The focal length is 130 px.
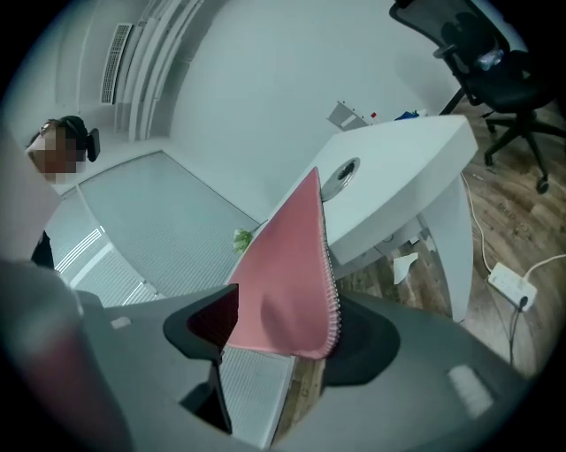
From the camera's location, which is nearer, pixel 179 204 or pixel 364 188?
pixel 364 188

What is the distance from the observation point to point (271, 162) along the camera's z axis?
1.276 m

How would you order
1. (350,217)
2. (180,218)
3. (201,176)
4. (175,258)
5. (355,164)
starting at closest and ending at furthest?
(350,217), (355,164), (175,258), (180,218), (201,176)

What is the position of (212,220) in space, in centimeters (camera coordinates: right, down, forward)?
(-63.5, -3.8, 115.4)

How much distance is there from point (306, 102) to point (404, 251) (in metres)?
1.335

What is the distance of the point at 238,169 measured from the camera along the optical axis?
1.405 meters

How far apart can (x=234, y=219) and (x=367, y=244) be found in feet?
4.408

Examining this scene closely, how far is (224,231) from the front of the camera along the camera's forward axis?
1.156 m

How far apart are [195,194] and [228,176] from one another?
1.484ft

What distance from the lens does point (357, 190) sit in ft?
0.316

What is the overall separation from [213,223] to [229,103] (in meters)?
1.234

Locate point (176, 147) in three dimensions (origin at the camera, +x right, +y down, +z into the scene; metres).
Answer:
(-1.452, -1.057, 1.418)

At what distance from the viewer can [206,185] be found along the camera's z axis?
4.464 feet

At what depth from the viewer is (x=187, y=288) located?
0.718 m

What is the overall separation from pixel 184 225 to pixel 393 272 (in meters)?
1.499

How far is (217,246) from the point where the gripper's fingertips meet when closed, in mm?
1071

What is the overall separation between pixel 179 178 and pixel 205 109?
0.841 meters

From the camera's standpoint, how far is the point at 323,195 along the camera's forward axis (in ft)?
0.511

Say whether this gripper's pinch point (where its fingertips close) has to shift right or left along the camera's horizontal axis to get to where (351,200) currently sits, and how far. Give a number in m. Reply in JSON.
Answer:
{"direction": "right", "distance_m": 0.061}

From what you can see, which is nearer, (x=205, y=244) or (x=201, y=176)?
(x=205, y=244)

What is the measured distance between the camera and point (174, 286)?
2.217 feet

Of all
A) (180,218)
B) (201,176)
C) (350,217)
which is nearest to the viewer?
(350,217)

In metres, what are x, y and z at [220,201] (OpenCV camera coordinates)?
(-0.651, -0.241, 1.347)

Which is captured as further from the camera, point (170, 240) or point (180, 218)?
point (180, 218)

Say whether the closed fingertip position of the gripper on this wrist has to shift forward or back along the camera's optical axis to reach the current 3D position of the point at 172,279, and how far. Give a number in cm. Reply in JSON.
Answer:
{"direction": "forward", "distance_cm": 58.8}

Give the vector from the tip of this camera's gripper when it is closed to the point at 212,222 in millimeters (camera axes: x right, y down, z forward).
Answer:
(-619, -66, 1031)

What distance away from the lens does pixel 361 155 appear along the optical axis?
12.7 cm
